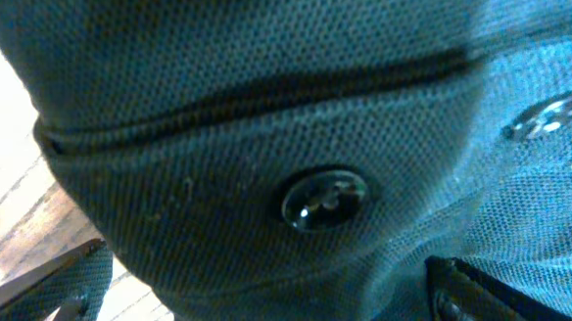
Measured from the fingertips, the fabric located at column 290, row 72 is 63 mm away.
